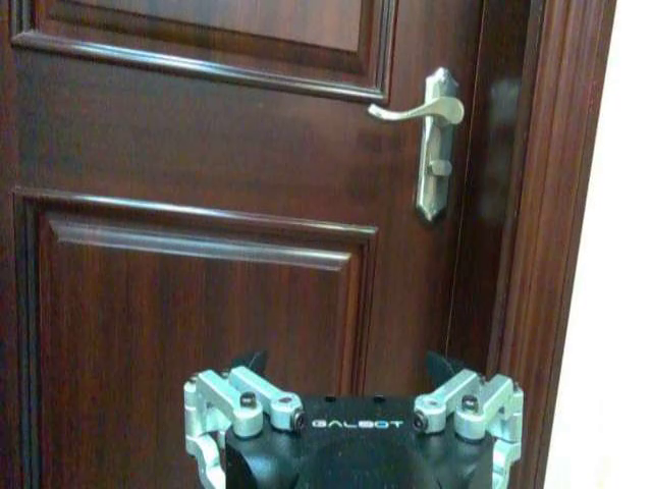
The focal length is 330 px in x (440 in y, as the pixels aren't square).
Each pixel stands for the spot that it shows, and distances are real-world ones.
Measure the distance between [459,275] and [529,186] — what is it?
0.126 meters

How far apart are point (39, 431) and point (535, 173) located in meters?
0.642

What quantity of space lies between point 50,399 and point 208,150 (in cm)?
31.9

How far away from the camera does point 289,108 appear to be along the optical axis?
1.356 feet

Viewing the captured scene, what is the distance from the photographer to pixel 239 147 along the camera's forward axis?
413 millimetres

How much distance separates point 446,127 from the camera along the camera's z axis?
41.6 centimetres

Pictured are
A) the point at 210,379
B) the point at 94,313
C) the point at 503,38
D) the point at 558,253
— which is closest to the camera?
the point at 210,379

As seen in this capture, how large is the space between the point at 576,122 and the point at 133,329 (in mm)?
536

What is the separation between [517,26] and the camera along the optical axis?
35.9cm

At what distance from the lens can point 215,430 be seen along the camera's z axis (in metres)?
0.159

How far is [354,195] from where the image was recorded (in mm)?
431

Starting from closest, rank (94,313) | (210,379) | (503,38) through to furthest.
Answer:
(210,379), (503,38), (94,313)

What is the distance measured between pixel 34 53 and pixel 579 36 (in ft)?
1.926

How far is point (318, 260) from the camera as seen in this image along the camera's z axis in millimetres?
437

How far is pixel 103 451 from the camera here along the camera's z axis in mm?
441

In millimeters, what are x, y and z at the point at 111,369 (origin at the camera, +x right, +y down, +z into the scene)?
(-286, 118, 429)

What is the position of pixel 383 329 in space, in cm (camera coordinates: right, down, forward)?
(7.2, 8.3, 45.5)

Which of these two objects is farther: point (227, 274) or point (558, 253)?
point (227, 274)

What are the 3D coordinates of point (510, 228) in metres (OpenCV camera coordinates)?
(0.192, -0.016, 0.353)

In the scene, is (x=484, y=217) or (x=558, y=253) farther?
(x=484, y=217)

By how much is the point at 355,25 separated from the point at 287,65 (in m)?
0.092

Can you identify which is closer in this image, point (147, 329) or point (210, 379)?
point (210, 379)

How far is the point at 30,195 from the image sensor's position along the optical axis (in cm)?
39.5
